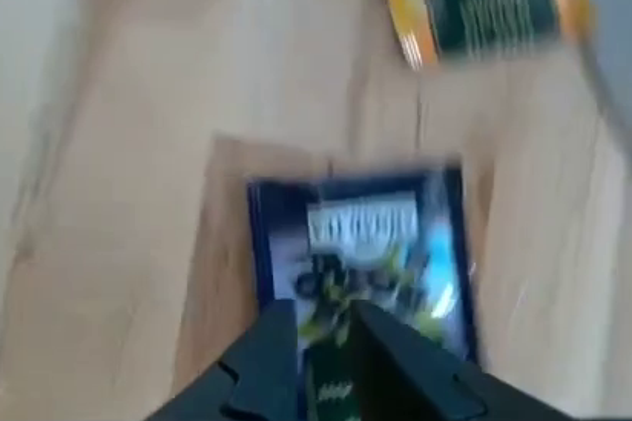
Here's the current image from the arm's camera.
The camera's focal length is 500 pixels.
Prompt: In image pixels, stepping by dx = x of the flat blue-black square tea sachet at (361, 288) minus x of the yellow-orange sachet at (483, 0) moves you which way, right or left?
Response: Left.

Prompt: Is it false that the yellow-orange sachet at (483, 0) sits right of the photo's centre?
Response: No.

